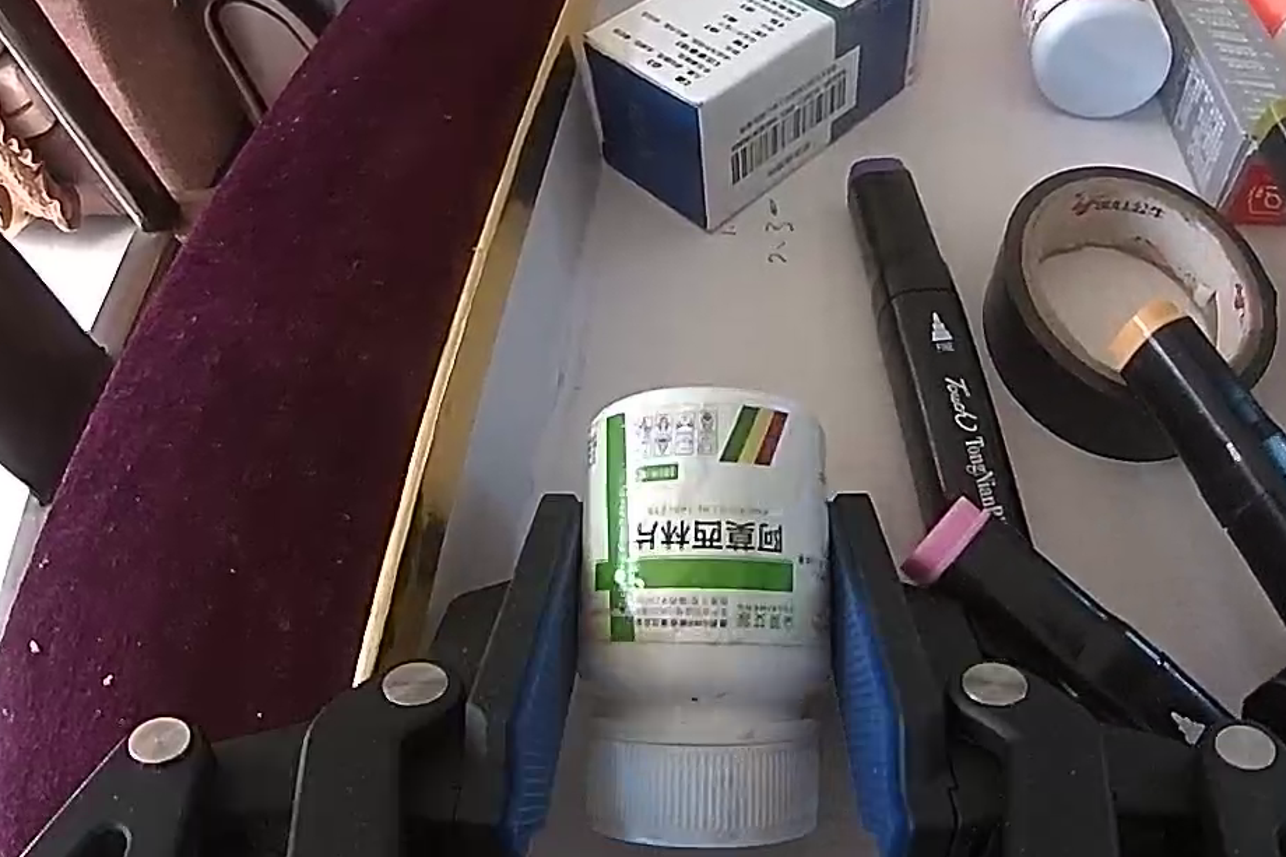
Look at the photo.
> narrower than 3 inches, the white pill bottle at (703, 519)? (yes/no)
Yes.
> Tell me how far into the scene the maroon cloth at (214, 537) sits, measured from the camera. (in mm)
Looks like 136 millimetres.
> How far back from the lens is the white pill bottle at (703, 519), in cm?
10 centimetres, roughly.
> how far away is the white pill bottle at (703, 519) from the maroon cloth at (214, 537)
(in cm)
Best guess: 10 centimetres.
